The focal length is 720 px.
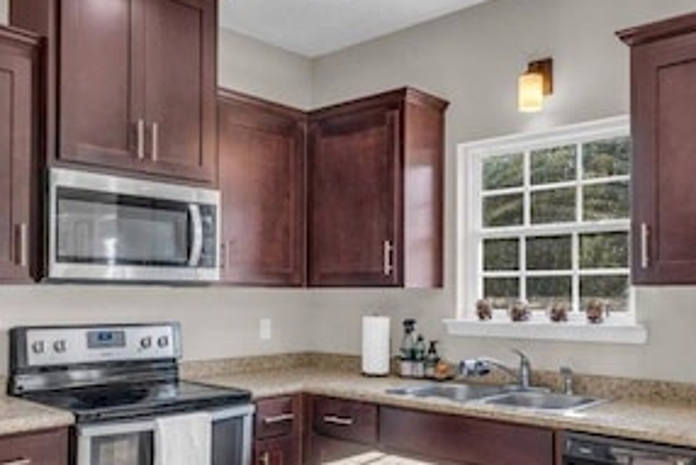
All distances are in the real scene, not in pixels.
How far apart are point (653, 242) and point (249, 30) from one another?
8.11 ft

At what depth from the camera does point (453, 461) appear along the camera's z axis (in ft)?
8.99

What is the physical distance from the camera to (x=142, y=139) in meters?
3.02

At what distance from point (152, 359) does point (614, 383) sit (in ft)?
6.91

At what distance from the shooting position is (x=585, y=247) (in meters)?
3.28

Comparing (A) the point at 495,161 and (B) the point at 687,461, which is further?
(A) the point at 495,161

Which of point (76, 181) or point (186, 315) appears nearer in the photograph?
point (76, 181)

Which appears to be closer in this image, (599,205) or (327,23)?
(599,205)

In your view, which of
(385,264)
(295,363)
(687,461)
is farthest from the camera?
(295,363)

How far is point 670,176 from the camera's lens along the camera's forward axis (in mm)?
2562

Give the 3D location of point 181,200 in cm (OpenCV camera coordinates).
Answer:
(-71, -13, 314)

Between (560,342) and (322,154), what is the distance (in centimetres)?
156

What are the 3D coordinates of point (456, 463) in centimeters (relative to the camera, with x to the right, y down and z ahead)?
(42, 90, 274)

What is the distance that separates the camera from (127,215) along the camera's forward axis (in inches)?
117

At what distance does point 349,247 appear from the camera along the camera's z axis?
12.1ft

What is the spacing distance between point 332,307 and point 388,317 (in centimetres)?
47

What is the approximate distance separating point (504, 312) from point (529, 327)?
259mm

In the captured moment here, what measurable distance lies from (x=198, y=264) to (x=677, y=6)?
2.25m

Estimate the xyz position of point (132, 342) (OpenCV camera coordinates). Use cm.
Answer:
(-100, 52, 338)

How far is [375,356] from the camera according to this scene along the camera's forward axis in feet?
12.1

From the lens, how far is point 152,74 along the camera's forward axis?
3081mm

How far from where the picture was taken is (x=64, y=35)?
2.84 m

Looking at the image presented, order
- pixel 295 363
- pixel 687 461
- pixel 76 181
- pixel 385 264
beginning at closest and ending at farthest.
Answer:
pixel 687 461 < pixel 76 181 < pixel 385 264 < pixel 295 363
